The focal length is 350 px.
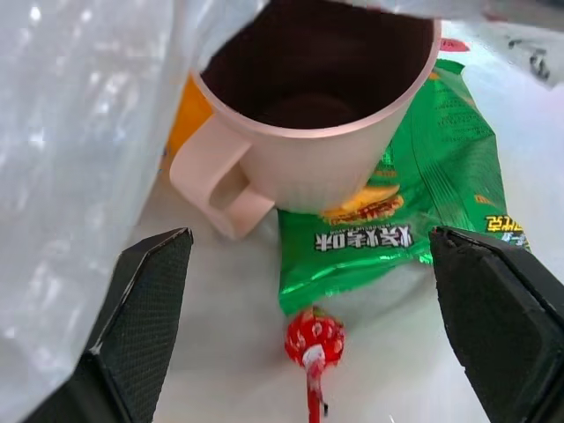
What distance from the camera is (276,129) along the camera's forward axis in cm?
11.0

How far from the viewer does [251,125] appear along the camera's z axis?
4.37 inches

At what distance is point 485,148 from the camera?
18.1cm

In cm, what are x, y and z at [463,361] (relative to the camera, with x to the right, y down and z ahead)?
(4.3, 3.5, 7.9)

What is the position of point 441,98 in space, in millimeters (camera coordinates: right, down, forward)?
(93, -64, 196)

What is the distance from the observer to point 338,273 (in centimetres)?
15.3

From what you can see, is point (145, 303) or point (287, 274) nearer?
point (145, 303)

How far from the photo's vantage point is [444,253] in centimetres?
8.9

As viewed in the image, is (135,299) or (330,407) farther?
(330,407)

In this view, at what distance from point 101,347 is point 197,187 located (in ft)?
0.266

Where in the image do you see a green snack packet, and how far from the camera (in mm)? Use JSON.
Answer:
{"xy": [423, 177], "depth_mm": 175}

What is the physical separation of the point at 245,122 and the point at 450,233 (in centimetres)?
6.8

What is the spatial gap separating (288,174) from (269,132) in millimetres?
31

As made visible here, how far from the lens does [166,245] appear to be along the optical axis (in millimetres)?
81

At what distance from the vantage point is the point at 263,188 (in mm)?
165

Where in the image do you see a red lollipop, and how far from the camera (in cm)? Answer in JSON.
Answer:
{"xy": [313, 339], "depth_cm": 15.2}

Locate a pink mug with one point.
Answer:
[309,106]

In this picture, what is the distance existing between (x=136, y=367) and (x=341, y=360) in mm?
113

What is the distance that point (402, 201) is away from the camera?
0.171 metres
